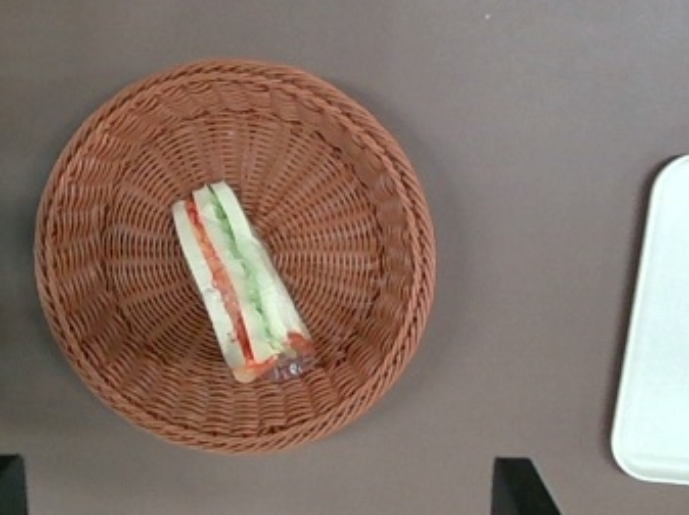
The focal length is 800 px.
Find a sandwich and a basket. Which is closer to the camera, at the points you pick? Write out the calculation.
Sandwich: at (246, 283), depth ≈ 53.7 cm
Basket: at (105, 328), depth ≈ 61.6 cm
Depths: 53.7 < 61.6
Answer: sandwich
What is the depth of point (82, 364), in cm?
59.4
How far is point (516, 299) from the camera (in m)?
0.624
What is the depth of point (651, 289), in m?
0.613
